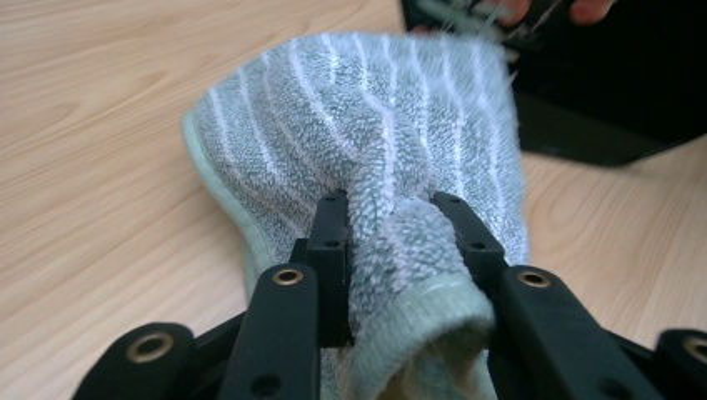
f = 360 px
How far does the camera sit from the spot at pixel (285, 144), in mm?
About 116 millimeters.
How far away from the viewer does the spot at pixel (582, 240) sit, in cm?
About 17.0 centimeters from the camera.
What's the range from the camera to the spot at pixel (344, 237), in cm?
The spot at pixel (344, 237) sits about 8.1 centimeters away.
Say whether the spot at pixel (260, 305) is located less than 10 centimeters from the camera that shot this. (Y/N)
Y
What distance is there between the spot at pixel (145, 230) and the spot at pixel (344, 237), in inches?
4.3 inches
